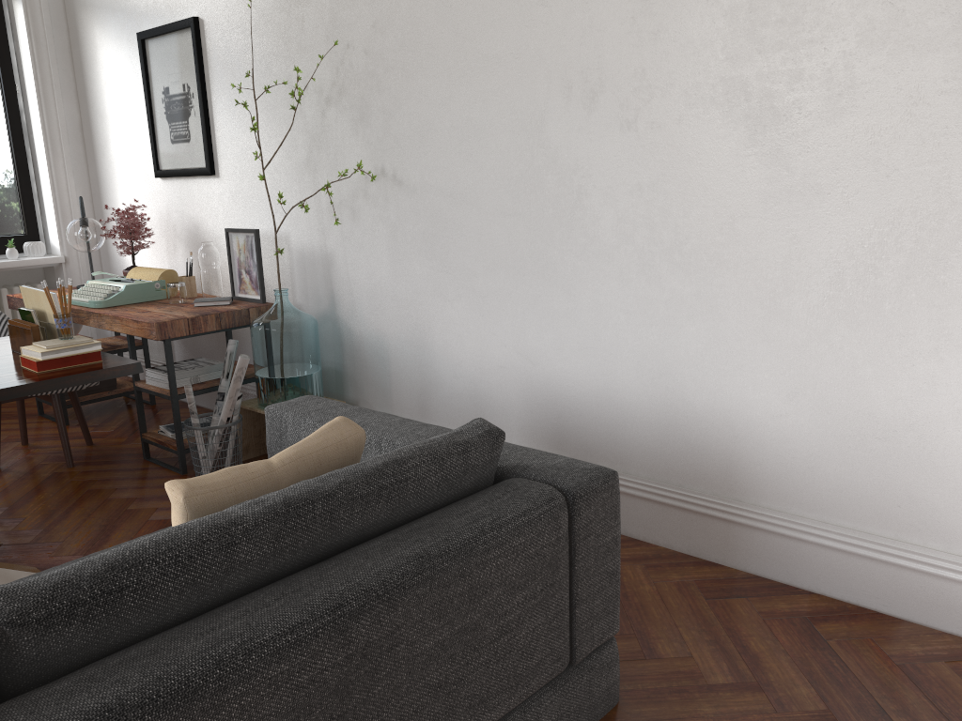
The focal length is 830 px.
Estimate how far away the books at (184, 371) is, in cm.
409.5
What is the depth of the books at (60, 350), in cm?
289.6
